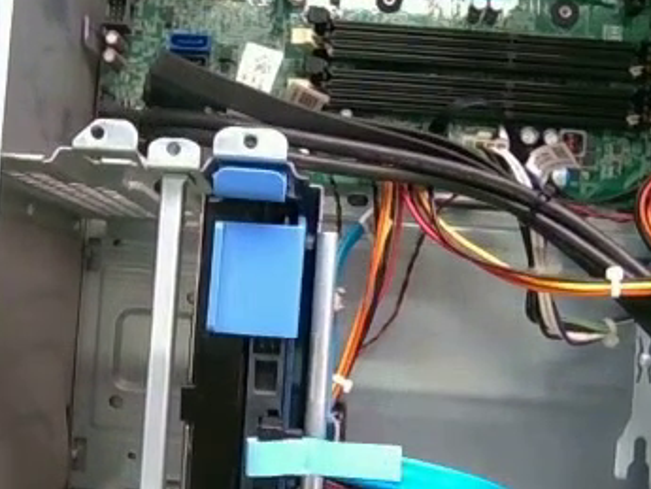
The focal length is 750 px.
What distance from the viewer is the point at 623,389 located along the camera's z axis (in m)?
0.34

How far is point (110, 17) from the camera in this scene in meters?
0.31

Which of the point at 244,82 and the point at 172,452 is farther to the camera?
the point at 244,82

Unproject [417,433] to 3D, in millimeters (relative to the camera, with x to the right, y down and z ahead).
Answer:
(41, 84, 331)

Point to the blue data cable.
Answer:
[438,488]

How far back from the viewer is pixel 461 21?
1.071ft

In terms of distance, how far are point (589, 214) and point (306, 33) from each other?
13.3 centimetres

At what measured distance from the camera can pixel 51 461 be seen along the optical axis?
0.28 meters

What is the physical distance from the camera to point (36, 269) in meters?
0.26

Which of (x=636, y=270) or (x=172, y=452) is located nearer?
(x=172, y=452)

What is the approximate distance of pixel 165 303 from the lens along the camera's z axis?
178mm

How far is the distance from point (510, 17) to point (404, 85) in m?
0.06

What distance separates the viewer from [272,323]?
0.576 feet

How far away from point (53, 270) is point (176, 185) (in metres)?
0.13

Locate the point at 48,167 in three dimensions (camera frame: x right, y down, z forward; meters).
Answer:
(-0.070, -0.019, 0.185)

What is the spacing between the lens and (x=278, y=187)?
6.84 inches

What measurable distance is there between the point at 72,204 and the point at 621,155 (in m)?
0.23

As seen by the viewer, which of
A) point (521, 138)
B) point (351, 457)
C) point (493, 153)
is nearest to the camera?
point (351, 457)
